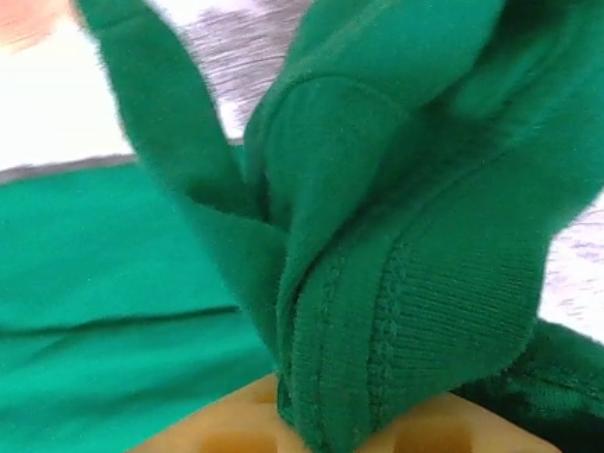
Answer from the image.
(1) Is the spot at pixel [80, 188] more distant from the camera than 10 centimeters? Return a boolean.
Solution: True
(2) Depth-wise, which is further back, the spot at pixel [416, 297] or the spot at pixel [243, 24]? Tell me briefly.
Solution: The spot at pixel [243, 24], by depth.
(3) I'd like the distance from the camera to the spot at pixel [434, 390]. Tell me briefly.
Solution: Approximately 7.4 centimeters.
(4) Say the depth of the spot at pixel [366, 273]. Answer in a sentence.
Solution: That's 7.1 centimeters.
